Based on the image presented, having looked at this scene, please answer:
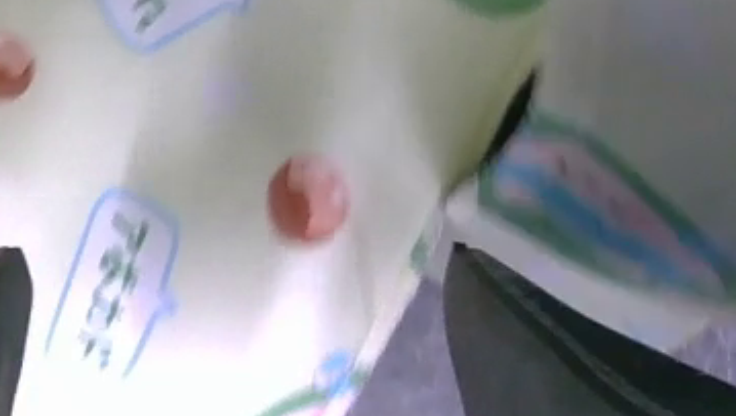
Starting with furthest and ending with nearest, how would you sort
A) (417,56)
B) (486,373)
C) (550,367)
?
1. (417,56)
2. (486,373)
3. (550,367)

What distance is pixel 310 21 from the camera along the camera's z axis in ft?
0.520

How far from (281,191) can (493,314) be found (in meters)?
0.053

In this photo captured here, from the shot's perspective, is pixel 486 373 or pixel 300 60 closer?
pixel 486 373

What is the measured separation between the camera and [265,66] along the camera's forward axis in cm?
16.1

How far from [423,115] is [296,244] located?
3.4 cm

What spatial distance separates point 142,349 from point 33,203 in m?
0.037

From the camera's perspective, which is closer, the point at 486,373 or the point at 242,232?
the point at 486,373

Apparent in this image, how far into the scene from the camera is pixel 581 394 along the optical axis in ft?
0.311

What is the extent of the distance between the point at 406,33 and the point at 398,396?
0.107 metres

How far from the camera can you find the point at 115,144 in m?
0.169

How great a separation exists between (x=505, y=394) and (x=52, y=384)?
0.319 ft

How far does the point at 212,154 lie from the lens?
0.543 feet

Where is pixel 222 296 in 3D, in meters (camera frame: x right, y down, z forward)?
(-0.028, 0.017, 0.169)

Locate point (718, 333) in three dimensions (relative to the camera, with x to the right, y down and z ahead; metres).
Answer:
(0.084, 0.030, 0.228)

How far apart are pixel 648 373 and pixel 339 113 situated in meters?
0.079

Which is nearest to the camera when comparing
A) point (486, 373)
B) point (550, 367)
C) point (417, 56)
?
point (550, 367)

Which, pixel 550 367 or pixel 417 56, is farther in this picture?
pixel 417 56

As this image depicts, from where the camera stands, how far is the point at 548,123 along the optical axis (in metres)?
0.151

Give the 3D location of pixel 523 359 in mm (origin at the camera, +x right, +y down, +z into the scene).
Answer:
(19, 19, 114)

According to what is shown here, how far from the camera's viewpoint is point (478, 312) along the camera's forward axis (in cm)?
13.4

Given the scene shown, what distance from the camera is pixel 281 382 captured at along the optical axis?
17.6cm

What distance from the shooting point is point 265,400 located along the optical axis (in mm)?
178
